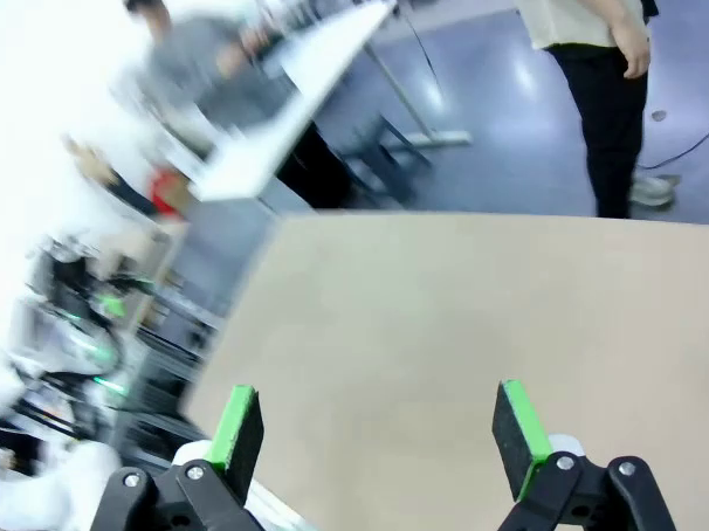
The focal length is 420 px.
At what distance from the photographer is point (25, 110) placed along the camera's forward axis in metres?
3.234

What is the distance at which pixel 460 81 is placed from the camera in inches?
105.64

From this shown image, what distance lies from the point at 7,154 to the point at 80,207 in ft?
3.493

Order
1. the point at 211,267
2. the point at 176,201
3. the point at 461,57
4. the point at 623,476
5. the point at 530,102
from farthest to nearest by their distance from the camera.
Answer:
the point at 176,201, the point at 211,267, the point at 461,57, the point at 530,102, the point at 623,476

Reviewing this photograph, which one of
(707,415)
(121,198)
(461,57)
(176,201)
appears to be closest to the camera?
(707,415)

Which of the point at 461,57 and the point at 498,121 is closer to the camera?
the point at 498,121

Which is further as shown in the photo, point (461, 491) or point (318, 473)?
point (318, 473)

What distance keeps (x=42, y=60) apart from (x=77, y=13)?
654mm

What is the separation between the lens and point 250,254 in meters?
3.173

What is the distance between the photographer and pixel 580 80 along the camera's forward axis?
0.875m

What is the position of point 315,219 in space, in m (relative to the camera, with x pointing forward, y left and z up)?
(1.049, 0.097, 0.115)

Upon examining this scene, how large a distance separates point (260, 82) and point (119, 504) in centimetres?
171.8

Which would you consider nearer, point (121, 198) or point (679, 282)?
point (679, 282)

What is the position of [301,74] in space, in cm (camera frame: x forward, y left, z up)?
(183.9, 25.1, 89.3)

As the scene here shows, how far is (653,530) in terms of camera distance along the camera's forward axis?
0.206ft

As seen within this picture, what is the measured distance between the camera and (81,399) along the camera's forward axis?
1977mm

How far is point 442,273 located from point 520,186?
4.547 feet

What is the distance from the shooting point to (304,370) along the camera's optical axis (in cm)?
79.2

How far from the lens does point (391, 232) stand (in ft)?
2.773

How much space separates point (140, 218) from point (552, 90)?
431.6 cm

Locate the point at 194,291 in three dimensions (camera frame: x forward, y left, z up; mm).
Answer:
(3495, 1380, -221)

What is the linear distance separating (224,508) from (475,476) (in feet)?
1.634

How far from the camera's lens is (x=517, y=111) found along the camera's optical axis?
217.0cm
